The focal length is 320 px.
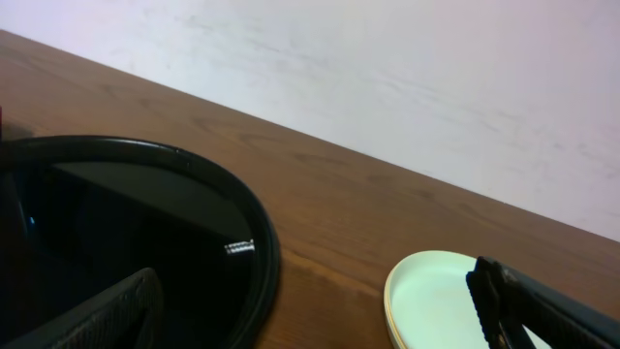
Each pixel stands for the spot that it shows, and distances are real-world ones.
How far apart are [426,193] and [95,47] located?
2.389ft

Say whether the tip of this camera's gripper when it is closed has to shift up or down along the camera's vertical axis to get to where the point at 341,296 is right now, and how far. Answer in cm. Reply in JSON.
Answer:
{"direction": "down", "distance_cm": 8.7}

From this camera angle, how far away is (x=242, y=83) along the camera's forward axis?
23.88 inches

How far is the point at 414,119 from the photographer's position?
22.59 inches

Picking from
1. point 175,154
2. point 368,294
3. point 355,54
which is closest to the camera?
point 368,294

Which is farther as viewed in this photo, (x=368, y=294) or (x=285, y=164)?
(x=285, y=164)

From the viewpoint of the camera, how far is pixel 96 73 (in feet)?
2.012

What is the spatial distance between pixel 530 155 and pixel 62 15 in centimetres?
95.2

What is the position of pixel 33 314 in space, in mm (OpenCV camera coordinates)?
(-195, 100, 221)

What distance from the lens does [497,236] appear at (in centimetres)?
49.1

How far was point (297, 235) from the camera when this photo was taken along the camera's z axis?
0.371m

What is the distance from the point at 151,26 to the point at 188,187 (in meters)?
0.397

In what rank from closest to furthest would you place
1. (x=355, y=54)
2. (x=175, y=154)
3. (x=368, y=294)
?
(x=368, y=294), (x=175, y=154), (x=355, y=54)

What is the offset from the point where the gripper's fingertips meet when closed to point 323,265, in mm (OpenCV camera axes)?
(17, 65, 246)

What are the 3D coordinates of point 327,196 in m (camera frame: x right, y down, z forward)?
(0.030, 0.034, 0.460)

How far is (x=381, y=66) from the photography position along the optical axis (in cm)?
54.3

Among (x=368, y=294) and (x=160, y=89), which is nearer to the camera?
(x=368, y=294)

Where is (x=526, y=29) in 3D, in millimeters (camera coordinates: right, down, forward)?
(335, -220, 476)

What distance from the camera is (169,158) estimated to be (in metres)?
0.413

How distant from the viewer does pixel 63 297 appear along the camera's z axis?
9.31 inches

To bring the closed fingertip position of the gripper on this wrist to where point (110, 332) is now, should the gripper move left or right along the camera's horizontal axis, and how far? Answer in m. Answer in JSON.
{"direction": "left", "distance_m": 0.046}

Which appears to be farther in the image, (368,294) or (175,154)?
(175,154)

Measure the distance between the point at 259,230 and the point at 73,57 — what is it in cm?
61.3

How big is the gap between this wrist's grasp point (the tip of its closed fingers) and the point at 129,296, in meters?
0.048

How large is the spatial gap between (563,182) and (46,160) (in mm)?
787

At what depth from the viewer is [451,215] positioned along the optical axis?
1.674ft

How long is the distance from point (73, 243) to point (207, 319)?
0.143 metres
